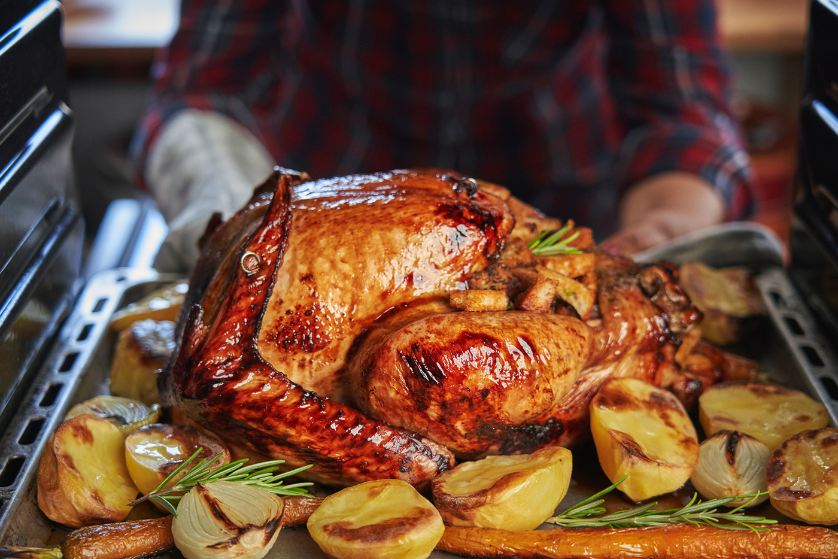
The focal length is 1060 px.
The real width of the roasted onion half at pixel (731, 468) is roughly 4.0 cm.
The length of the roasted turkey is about 27.4 cm.
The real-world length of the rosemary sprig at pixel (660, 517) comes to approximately 11.7 cm.
